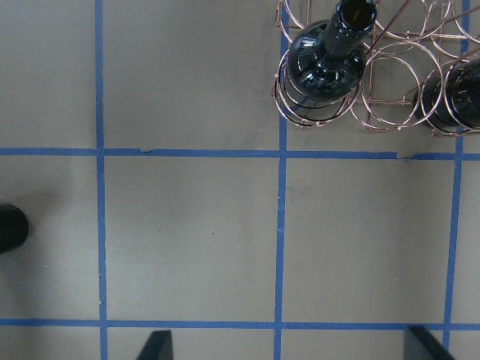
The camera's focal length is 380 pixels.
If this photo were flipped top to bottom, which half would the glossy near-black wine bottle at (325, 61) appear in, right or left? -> right
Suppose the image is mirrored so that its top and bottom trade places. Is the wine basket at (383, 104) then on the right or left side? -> right
